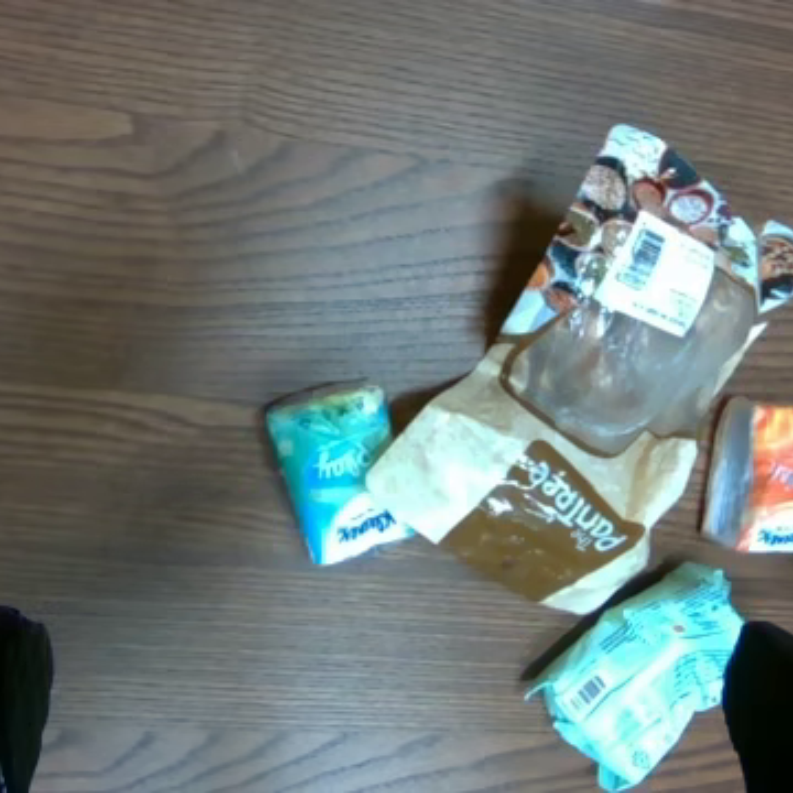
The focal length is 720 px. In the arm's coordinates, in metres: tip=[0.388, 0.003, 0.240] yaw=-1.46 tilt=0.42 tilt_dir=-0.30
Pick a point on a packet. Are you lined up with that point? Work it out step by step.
Packet: at (626, 686)
Where the gripper would land: (289, 438)
Gap right in the picture ≈ 0.169 m
Gap up in the picture ≈ -0.127 m
Picture right, in the arm's axes = (cos(yaw), sin(yaw)) = (cos(-1.46), sin(-1.46)) = (0.111, -0.994)
Picture up, in the arm's axes = (-sin(yaw), cos(yaw)) = (0.994, 0.111)
Move = gap right × picture right + gap up × picture up = 0.169 × (0.111, -0.994) + (-0.127) × (0.994, 0.111) = (-0.107, -0.182) m
Target = tip + move = (0.388, 0.003) + (-0.107, -0.182) = (0.281, -0.179) m
Length of the move = √((-0.107)² + (-0.182)²) = 0.211 m
Lined up (within 0.02 m)? 0.211 ≥ 0.02, so no
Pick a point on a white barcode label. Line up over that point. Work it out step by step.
White barcode label: at (655, 285)
Where the gripper would land: (289, 438)
Gap right in the picture ≈ 0.147 m
Gap up in the picture ≈ 0.067 m
Picture right, in the arm's axes = (cos(yaw), sin(yaw)) = (cos(-1.46), sin(-1.46)) = (0.111, -0.994)
Picture up, in the arm's axes = (-sin(yaw), cos(yaw)) = (0.994, 0.111)
Move = gap right × picture right + gap up × picture up = 0.147 × (0.111, -0.994) + 0.067 × (0.994, 0.111) = (0.083, -0.139) m
Target = tip + move = (0.388, 0.003) + (0.083, -0.139) = (0.471, -0.136) m
Length of the move = √(0.083² + (-0.139)²) = 0.162 m
Lined up to begin with (within 0.02 m)? 0.162 ≥ 0.02, so no
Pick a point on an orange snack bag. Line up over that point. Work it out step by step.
Orange snack bag: at (778, 439)
Where the gripper would land: (289, 438)
Gap right in the picture ≈ 0.237 m
Gap up in the picture ≈ -0.002 m
Picture right, in the arm's axes = (cos(yaw), sin(yaw)) = (cos(-1.46), sin(-1.46)) = (0.111, -0.994)
Picture up, in the arm's axes = (-sin(yaw), cos(yaw)) = (0.994, 0.111)
Move = gap right × picture right + gap up × picture up = 0.237 × (0.111, -0.994) + (-0.002) × (0.994, 0.111) = (0.024, -0.236) m
Target = tip + move = (0.388, 0.003) + (0.024, -0.236) = (0.412, -0.233) m
Length of the move = √(0.024² + (-0.236)²) = 0.237 m
Lined up to begin with (within 0.02 m)? 0.237 ≥ 0.02, so no
